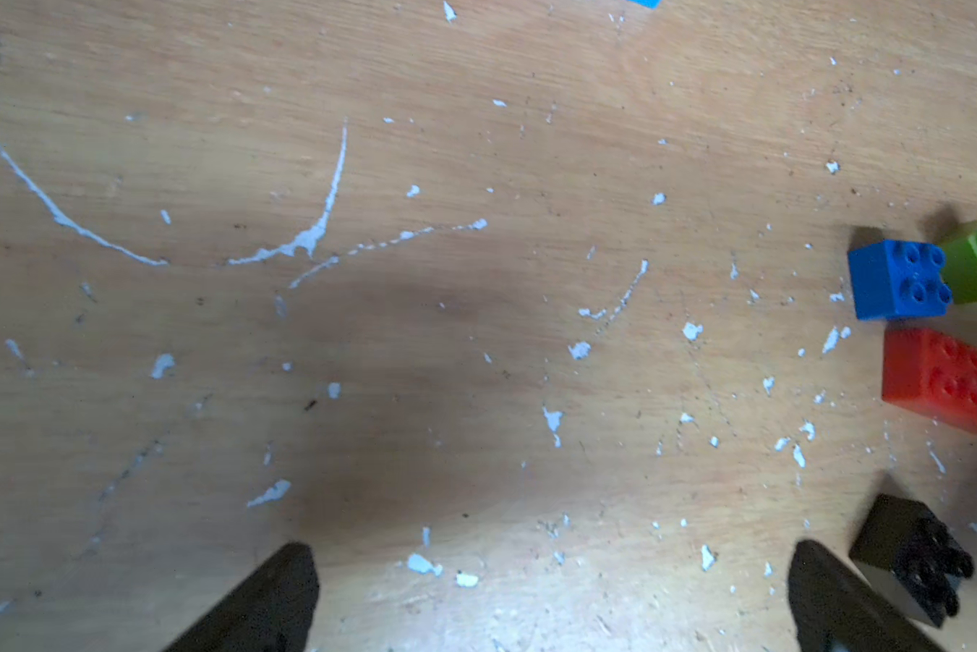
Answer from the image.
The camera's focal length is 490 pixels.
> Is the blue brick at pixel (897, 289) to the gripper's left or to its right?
right
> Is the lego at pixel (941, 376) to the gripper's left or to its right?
right
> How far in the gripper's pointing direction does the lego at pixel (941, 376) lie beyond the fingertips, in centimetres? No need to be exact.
11
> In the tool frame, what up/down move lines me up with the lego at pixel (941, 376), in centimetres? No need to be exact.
4 down
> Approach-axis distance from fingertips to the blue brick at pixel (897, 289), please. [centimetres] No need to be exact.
13
